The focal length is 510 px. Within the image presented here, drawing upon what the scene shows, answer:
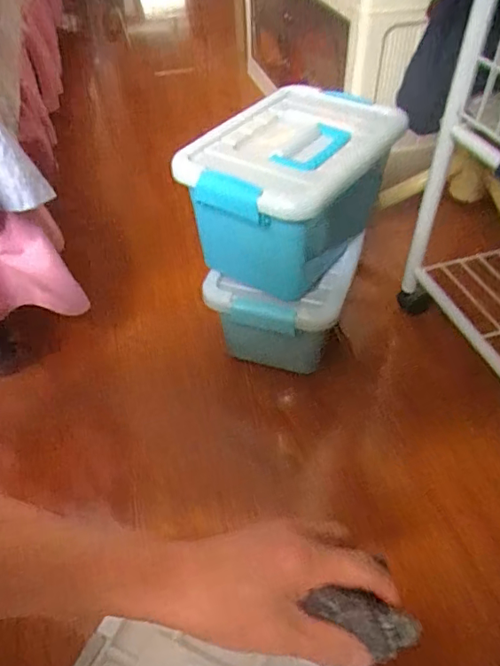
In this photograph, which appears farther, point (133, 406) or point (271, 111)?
point (133, 406)

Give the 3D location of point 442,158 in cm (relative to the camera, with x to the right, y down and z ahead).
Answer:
(23.9, -21.7, 63.3)

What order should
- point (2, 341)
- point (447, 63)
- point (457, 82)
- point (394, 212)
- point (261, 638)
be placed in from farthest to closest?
point (394, 212), point (2, 341), point (447, 63), point (457, 82), point (261, 638)

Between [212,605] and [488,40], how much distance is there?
1.892ft

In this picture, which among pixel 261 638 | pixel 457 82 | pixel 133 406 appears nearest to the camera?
pixel 261 638

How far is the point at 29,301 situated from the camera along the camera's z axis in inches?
25.36

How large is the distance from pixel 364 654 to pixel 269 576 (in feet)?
0.252

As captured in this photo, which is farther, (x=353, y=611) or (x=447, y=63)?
(x=447, y=63)

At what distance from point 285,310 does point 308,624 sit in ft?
1.310

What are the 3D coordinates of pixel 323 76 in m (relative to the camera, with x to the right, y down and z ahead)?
(0.161, -0.566, 1.126)

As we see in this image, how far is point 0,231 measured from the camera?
53.7cm

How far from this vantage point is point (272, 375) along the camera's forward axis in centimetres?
84.8

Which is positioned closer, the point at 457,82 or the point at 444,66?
the point at 457,82

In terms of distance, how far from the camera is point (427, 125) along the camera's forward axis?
713mm

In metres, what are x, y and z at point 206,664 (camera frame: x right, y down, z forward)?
(-0.032, 0.239, 0.367)

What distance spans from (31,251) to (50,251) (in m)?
0.020

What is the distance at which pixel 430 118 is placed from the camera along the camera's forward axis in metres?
0.706

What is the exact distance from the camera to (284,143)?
2.089ft

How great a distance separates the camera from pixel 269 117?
675 mm

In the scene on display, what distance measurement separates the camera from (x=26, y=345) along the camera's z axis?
0.764m

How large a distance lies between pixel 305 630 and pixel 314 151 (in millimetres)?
520

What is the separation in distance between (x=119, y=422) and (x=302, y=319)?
14.61 inches

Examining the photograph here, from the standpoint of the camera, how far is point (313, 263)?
67.9 cm
